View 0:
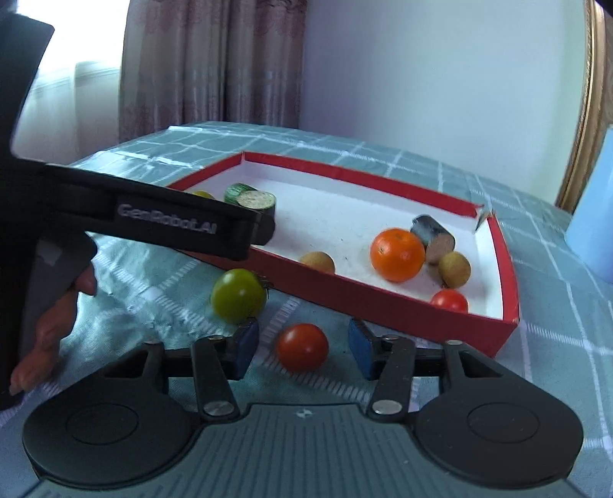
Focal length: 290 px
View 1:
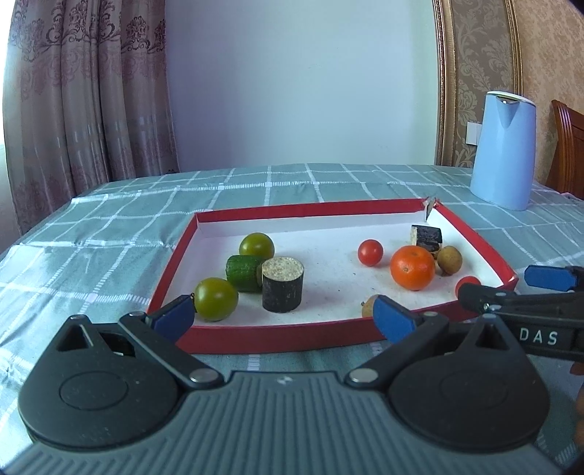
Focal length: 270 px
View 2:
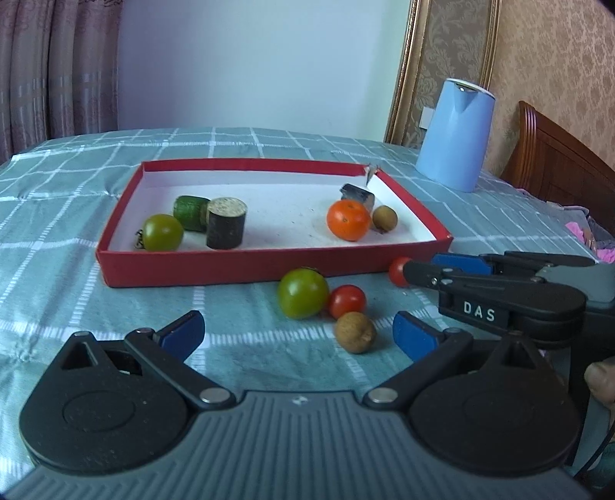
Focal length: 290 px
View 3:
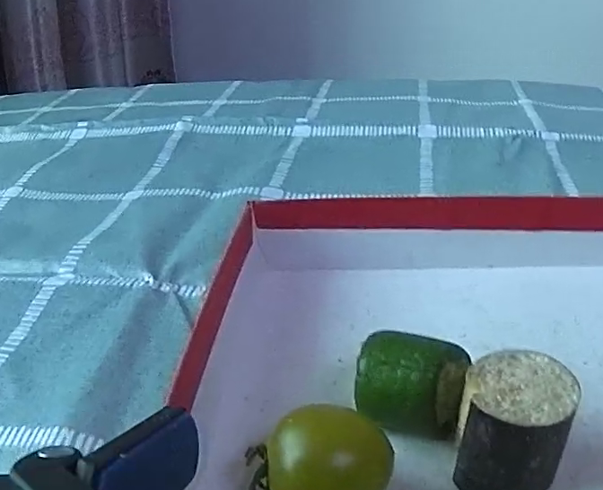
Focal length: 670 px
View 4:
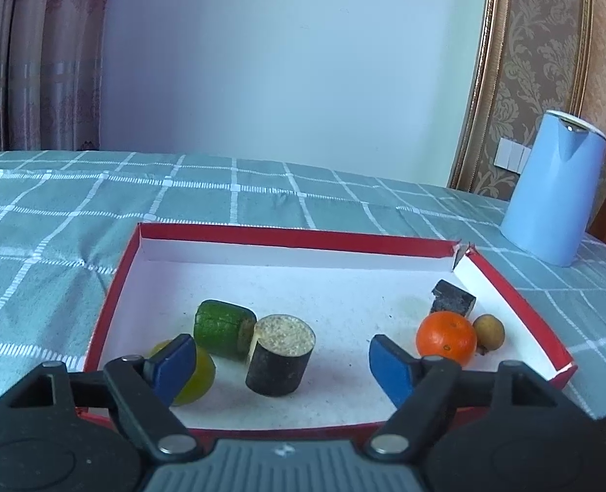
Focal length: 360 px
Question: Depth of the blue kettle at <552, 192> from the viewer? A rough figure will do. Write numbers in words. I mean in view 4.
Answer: forty-six centimetres

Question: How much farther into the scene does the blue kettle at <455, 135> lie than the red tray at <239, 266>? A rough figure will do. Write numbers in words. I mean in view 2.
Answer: twenty-nine centimetres

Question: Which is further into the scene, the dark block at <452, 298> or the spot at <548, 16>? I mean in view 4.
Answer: the spot at <548, 16>

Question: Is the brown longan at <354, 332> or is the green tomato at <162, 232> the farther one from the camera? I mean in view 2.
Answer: the green tomato

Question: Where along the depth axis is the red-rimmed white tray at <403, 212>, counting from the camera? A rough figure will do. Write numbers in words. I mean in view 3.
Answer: thirty centimetres

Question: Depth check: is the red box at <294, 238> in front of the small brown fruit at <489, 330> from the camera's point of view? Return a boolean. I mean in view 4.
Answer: false

